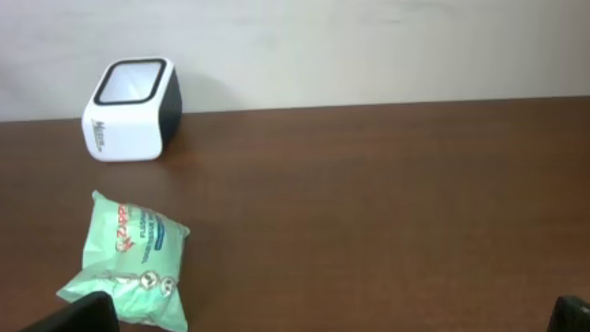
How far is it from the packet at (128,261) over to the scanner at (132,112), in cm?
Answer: 24.6 cm.
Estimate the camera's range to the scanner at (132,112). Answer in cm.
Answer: 51.3 cm.
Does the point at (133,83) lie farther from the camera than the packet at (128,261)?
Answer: Yes.
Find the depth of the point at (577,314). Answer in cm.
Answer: 8.2 cm.
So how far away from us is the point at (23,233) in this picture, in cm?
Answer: 43.5 cm.
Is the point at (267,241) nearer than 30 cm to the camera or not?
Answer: No.
